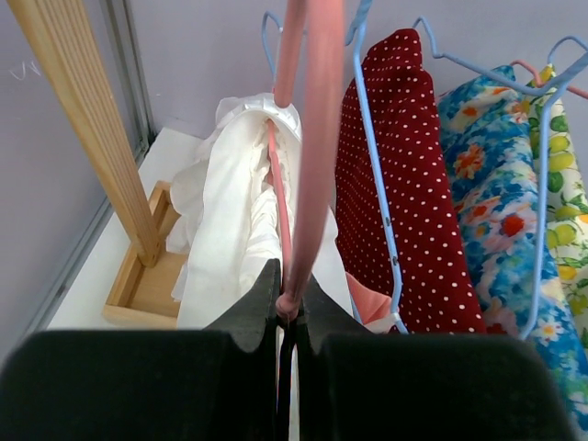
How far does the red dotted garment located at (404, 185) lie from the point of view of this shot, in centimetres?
32.9 centimetres
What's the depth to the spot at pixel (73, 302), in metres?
0.540 metres
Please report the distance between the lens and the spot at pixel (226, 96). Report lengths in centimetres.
62.5 centimetres
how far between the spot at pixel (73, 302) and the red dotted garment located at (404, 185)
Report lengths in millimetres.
510 millimetres
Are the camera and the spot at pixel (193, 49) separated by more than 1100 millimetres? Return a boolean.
false
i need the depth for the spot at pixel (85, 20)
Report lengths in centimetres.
24.3 centimetres
